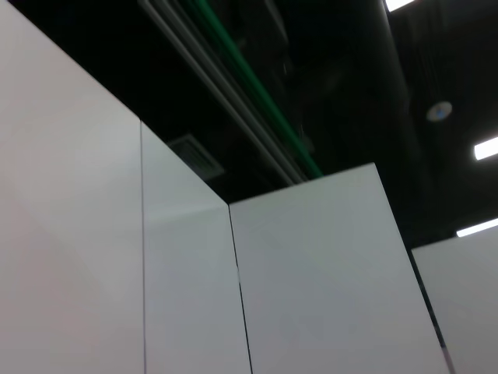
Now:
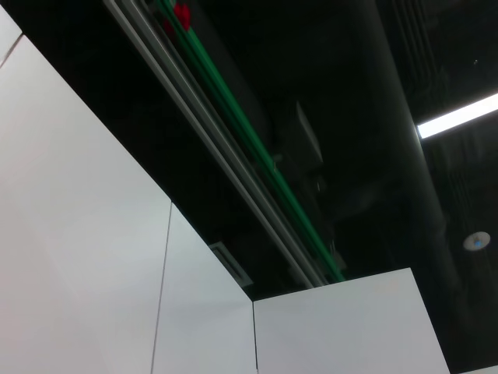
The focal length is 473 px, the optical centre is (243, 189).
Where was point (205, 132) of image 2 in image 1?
[162, 22]
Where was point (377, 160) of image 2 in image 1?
[343, 38]
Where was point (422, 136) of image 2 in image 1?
[389, 9]
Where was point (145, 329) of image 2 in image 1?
[133, 258]
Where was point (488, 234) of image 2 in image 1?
[450, 104]
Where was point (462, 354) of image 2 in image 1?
[421, 215]
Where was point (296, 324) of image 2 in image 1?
[270, 225]
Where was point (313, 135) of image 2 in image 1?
[278, 15]
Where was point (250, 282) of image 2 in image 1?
[222, 171]
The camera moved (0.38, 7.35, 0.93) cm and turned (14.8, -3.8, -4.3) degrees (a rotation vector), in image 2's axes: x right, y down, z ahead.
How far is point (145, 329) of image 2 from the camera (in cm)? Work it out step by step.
Same point in image 1: (133, 258)
Lens distortion: small
Corrected for the turn = (133, 258) rotated by (-14.8, 3.8, 4.3) degrees = (149, 381)
Disparity in y = 381 - 329 = 52 px
Pixels from centre = 381 - 189 = 192 px
Depth = (focal length · move down - pixels from centre · move ahead) / disparity = (473 · 7.35 - 192 · 0.93) / 52 = (3476.55 - 178.56) / 52 = 3297.99 / 52 = 63.4 cm
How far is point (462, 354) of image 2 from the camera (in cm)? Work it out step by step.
Same point in image 1: (421, 215)
Lens distortion: small
Corrected for the turn = (421, 215) rotated by (-14.8, 3.8, 4.3) degrees = (461, 361)
Disparity in y = 361 - 354 = 7 px, too small to triangulate
Depth by eye ≈ 377.4 cm
